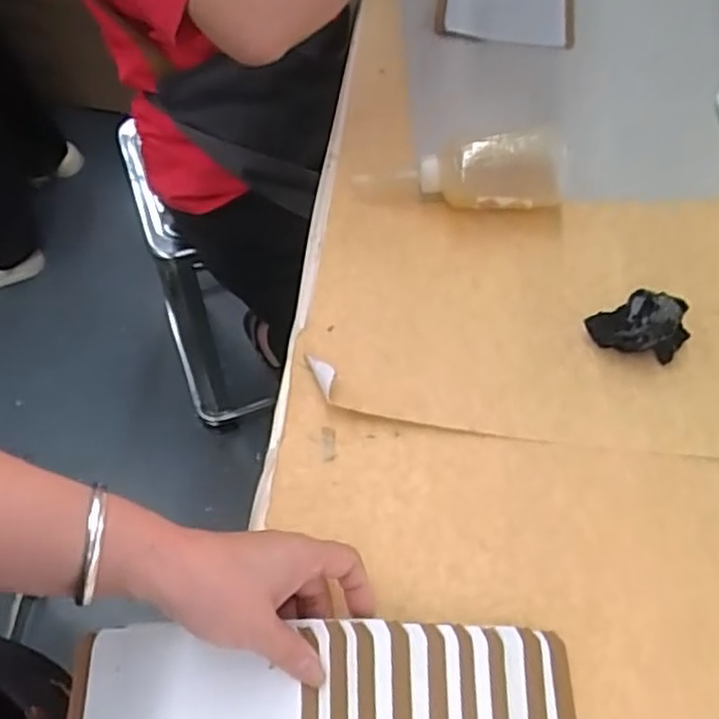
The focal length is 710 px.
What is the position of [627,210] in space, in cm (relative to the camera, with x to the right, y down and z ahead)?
(22.6, -12.6, 59.7)

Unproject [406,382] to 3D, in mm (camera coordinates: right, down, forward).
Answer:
(34, 17, 510)

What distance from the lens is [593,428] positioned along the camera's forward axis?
1.639ft

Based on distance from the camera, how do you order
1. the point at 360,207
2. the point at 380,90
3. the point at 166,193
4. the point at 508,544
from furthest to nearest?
1. the point at 166,193
2. the point at 380,90
3. the point at 360,207
4. the point at 508,544

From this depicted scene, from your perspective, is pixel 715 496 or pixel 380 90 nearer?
pixel 715 496

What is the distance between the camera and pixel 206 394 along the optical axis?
1315mm

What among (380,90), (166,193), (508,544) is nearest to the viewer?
(508,544)

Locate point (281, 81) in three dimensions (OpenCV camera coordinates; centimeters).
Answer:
(-8.2, -29.1, 74.0)

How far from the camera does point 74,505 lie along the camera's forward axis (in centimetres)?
34.3

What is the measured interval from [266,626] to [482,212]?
365 millimetres

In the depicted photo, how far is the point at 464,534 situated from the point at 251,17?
381 millimetres

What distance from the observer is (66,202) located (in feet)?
5.307

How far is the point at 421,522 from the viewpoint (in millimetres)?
466

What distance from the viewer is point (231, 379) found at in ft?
4.318

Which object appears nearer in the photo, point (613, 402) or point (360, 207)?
point (613, 402)

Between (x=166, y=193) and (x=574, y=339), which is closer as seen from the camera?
(x=574, y=339)

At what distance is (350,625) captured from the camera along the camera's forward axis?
1.339ft

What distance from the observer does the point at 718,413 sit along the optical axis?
499mm

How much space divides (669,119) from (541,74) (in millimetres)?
132

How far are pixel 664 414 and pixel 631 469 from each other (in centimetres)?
5.0

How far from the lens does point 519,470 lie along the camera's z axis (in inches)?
19.02

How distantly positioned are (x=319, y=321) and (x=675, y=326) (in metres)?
0.255

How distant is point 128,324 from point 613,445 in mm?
1193
